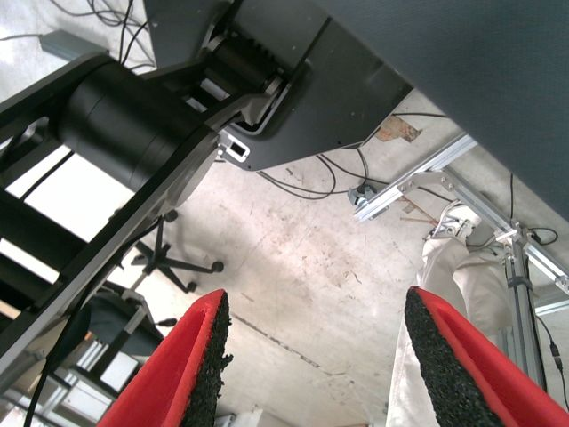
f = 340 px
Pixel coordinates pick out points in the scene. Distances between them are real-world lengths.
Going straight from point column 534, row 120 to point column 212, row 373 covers 125 millimetres.
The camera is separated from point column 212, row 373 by 75 millimetres.
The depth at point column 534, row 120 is 113 millimetres.
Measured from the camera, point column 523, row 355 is 785 millimetres away.
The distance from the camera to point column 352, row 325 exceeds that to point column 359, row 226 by 592 millimetres.
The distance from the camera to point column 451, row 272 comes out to 1057 millimetres.
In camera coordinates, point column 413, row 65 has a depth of 115 millimetres.
